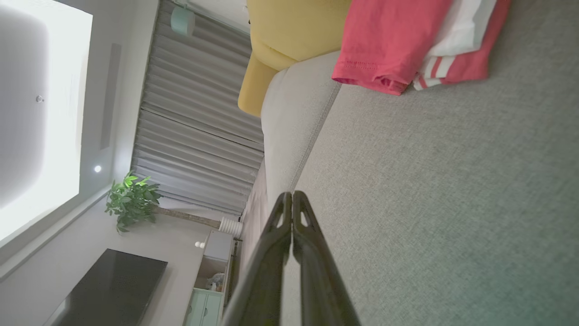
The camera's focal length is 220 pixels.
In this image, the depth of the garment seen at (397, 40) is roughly 17.9cm.
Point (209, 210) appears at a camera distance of 411.5cm.
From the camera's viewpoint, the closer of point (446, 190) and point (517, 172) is point (517, 172).
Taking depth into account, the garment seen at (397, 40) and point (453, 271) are 17.6cm apart.
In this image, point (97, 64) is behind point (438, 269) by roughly 242.8cm.
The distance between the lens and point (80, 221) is 280.2cm.
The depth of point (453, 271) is 12.5cm.
